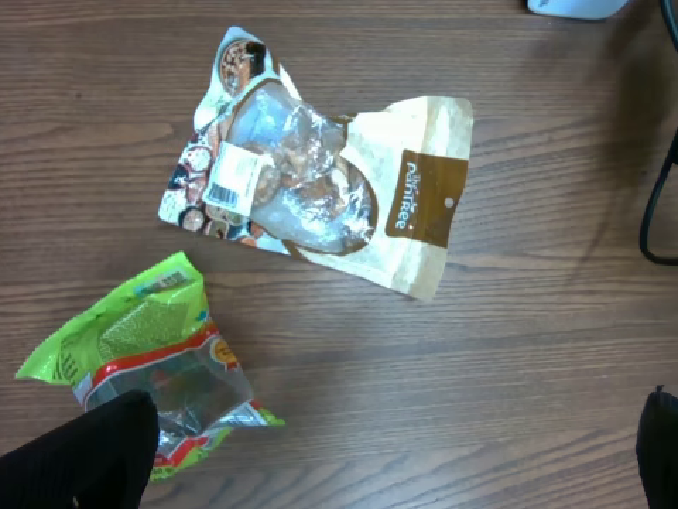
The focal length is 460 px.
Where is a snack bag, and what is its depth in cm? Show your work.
Pixel: (331, 191)
Edges: (193, 123), (455, 206)
Span in pixels = √((455 - 193)² + (206 - 123)²) = 275 px
Physical span ≈ 21.2 cm
Distance = focal length × physical span / span in pixels = 460 × 21.2 / 275 = 35.5 cm
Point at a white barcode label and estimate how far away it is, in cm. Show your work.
Pixel: (230, 183)
Edges: (225, 208), (244, 150)
Span in pixels = √((244 - 225)² + (208 - 150)²) = 61 px
Physical span ≈ 4.6 cm
Distance = focal length × physical span / span in pixels = 460 × 4.6 / 61 = 34.7 cm
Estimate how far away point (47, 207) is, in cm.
35.1
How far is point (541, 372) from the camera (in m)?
0.404
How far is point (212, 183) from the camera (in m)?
0.343
